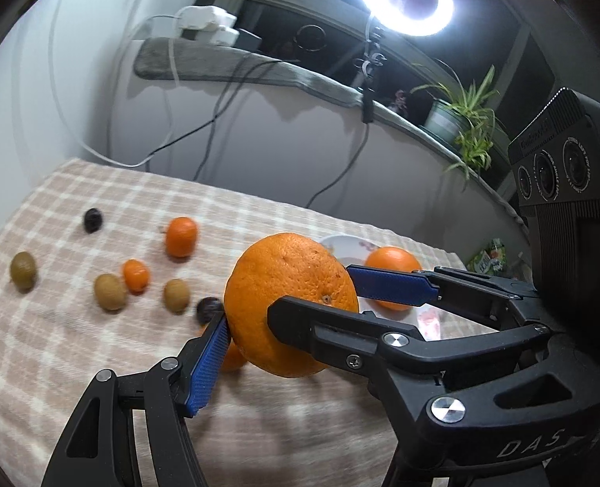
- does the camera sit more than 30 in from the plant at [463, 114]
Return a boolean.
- False
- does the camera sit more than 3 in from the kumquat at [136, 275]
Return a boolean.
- True
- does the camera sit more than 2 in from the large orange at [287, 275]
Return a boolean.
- True
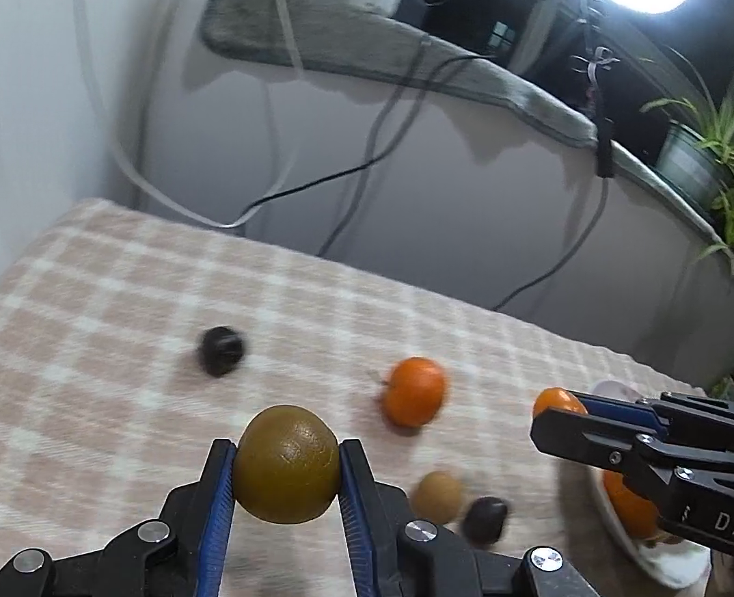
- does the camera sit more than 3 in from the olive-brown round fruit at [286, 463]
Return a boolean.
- True
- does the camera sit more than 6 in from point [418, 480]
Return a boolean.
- True
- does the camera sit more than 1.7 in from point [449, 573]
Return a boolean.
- True
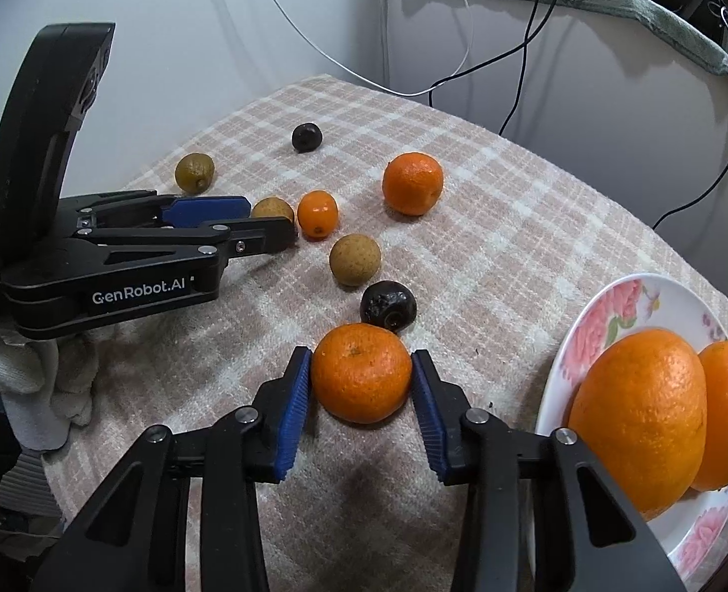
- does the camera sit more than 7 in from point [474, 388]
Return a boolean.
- False
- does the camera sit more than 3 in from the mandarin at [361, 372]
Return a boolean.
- True
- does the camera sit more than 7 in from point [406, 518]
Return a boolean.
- False
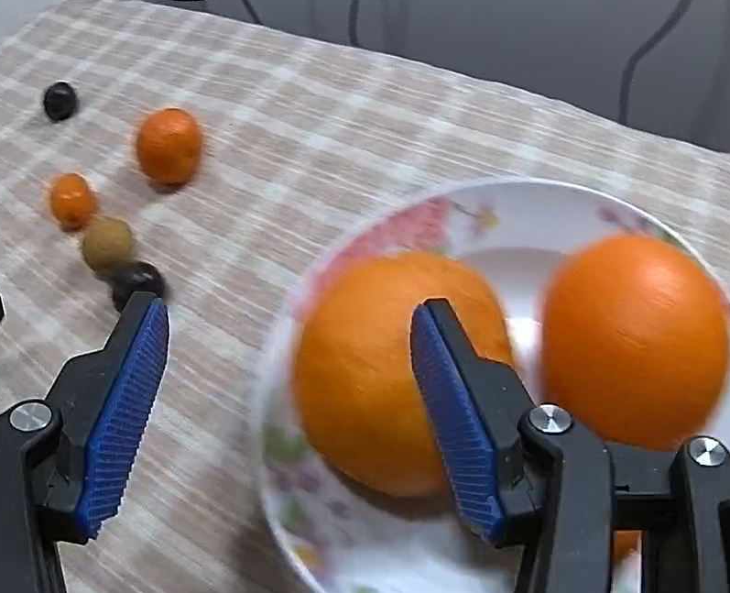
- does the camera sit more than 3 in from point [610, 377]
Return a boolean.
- True
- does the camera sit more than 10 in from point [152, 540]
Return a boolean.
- False
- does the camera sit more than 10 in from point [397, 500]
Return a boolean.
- False
